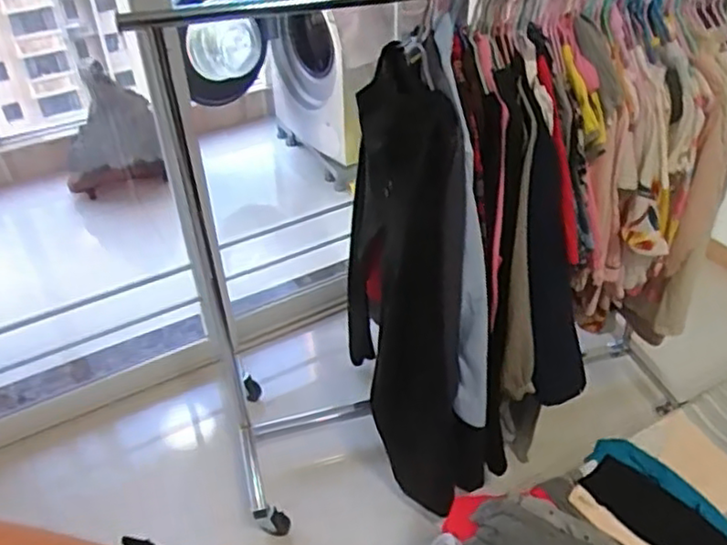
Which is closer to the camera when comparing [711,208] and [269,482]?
[711,208]

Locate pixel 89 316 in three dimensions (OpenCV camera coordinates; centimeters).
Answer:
(-73.4, 11.8, 178.1)

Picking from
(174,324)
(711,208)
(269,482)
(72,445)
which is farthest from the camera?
(174,324)

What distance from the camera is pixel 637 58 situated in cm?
121.2

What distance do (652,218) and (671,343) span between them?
0.802 metres

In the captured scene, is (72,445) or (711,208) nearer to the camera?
(711,208)

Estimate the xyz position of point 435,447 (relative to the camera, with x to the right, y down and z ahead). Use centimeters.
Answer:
(15.6, 38.1, 145.1)

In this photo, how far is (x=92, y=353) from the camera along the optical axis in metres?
2.099

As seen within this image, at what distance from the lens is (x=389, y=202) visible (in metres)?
1.294

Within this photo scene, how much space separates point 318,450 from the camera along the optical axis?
175.5 cm

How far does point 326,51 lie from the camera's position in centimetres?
264.9

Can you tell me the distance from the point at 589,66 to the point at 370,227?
1.670ft

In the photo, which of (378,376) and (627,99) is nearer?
(627,99)

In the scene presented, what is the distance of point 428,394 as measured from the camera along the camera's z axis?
1.430 m

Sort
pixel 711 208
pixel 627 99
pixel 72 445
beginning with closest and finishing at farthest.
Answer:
pixel 627 99, pixel 711 208, pixel 72 445

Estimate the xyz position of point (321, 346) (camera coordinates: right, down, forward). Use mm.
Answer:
(-141, 244, 2205)

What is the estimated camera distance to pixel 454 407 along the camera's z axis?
1.387m

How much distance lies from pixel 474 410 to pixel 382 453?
439 millimetres

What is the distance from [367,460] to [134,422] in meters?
0.753

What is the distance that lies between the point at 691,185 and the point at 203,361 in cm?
140.5

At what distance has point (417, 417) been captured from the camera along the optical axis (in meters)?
1.461

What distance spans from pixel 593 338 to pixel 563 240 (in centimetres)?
77.8

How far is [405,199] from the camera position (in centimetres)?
126.0
